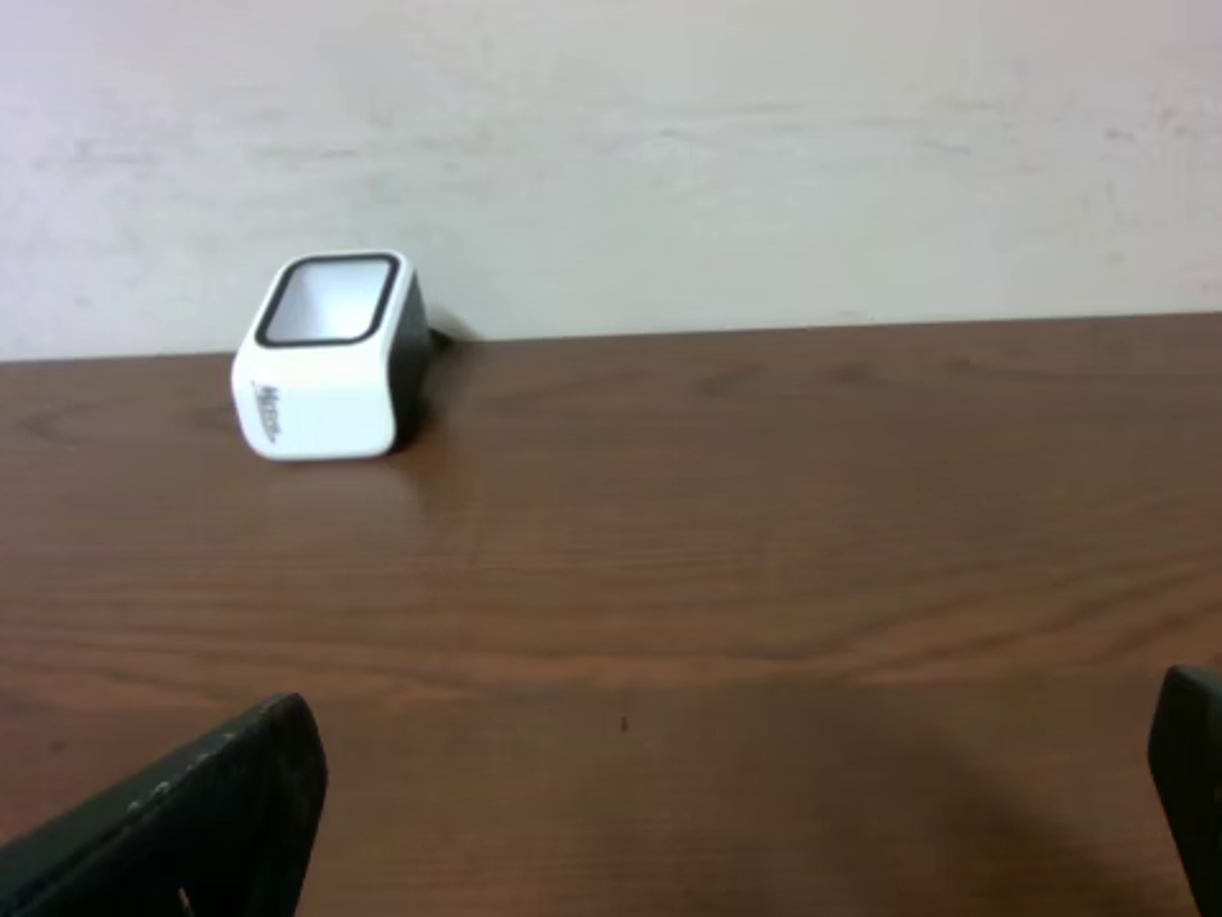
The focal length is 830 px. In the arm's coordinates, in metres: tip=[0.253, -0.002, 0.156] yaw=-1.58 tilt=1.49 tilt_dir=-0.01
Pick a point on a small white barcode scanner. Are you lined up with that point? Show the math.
Small white barcode scanner: pixel (332, 357)
Where the gripper would land, going straight down: below the image
Offset right in the image ≈ -0.214 m
Offset up in the image ≈ 0.347 m
Image right, in the arm's axes = (cos(yaw), sin(yaw)) = (cos(-1.58), sin(-1.58)) = (-0.009, -1.000)
Image up, in the arm's axes = (-sin(yaw), cos(yaw)) = (1.000, -0.009)
Move = offset right × image right + offset up × image up = -0.214 × (-0.009, -1.000) + 0.347 × (1.000, -0.009) = (0.349, 0.211) m
Goal = tip + move = (0.253, -0.002) + (0.349, 0.211) = (0.602, 0.209) m
Length of the move = √(0.349² + 0.211²) = 0.408 m
Lined up (within 0.02 m)? 0.408 ≥ 0.02, so no
